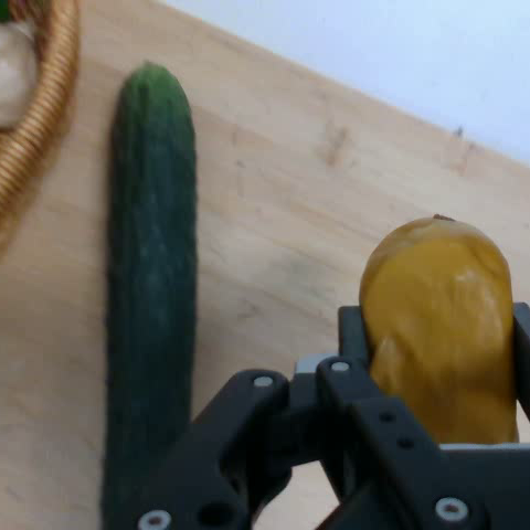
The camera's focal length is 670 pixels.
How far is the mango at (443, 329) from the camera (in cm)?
18.0
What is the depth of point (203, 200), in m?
0.329
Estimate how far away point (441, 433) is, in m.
0.168
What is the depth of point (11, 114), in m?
0.306
